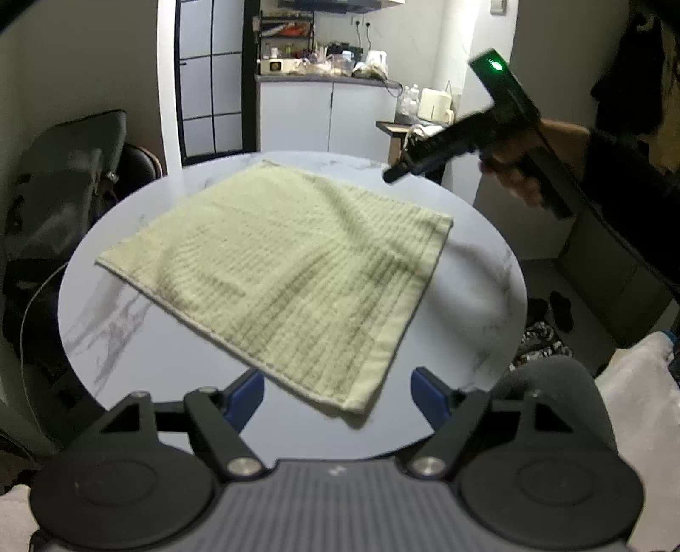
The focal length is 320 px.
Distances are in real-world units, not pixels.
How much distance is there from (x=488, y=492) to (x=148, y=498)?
0.212ft

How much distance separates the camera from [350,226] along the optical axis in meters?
0.347

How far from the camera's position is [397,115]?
79.67 inches

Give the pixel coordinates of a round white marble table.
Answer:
[475,305]

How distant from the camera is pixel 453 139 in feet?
0.821

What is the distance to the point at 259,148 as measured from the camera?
1996 millimetres

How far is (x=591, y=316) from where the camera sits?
4.395 ft

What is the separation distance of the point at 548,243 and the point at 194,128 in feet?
8.847

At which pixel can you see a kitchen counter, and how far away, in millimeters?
(327,115), 1883 millimeters

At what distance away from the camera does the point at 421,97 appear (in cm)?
191.5

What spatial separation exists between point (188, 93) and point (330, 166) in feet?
7.394

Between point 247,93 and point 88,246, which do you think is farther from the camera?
point 247,93

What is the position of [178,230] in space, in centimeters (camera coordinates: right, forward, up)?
(-18.7, 33.3, 8.3)

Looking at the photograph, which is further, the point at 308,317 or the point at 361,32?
the point at 361,32

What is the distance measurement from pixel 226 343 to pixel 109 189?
0.646 meters

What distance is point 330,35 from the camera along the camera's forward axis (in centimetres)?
178.5

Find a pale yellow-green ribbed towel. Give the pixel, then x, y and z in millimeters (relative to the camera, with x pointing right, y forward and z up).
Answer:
(281, 268), at (-51, 288, 30)

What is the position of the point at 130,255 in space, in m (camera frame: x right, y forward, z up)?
(-0.228, 0.292, 0.050)

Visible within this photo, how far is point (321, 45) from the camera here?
5.902 ft

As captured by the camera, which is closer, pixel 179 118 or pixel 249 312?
pixel 249 312

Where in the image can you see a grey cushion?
[548,391]
